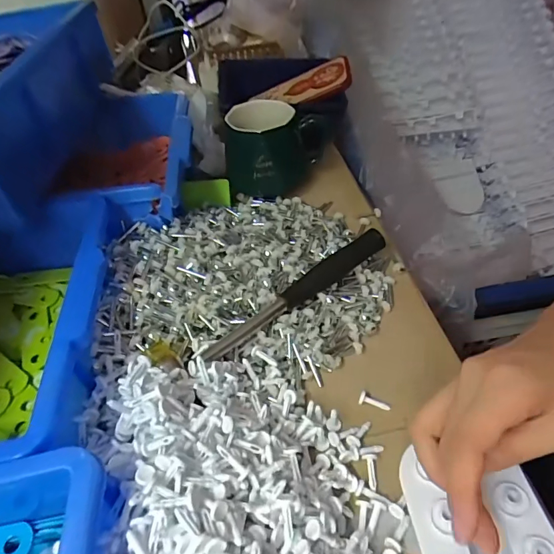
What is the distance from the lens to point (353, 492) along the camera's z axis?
27.5 cm

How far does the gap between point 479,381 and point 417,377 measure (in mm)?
127

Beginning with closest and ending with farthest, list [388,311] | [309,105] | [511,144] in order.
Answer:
[388,311], [309,105], [511,144]

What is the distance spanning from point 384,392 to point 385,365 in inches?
1.06

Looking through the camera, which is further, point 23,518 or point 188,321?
point 188,321

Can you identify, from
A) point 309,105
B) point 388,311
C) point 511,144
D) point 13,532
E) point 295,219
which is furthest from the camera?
point 511,144

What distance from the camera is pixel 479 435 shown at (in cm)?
19.7

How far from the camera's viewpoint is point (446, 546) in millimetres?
225

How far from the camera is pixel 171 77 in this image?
23.96 inches

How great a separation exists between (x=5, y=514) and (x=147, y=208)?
0.850ft

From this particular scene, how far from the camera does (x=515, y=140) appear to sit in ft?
2.92

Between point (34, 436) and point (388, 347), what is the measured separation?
266mm

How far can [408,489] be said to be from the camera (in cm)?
24.9

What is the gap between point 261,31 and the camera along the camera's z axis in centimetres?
65.6

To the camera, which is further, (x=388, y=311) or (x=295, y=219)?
(x=295, y=219)

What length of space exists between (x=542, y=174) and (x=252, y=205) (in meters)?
0.67

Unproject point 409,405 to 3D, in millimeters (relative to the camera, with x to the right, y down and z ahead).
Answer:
(101, 98, 315)

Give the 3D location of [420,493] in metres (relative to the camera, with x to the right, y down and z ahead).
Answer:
(0.085, 0.129, 0.246)

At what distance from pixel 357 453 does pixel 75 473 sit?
0.18 metres

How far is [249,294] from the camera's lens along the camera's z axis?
1.198ft

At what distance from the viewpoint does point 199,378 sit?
0.30m

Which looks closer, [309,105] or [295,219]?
[295,219]

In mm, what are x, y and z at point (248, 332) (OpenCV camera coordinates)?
(-23, 45, 340)
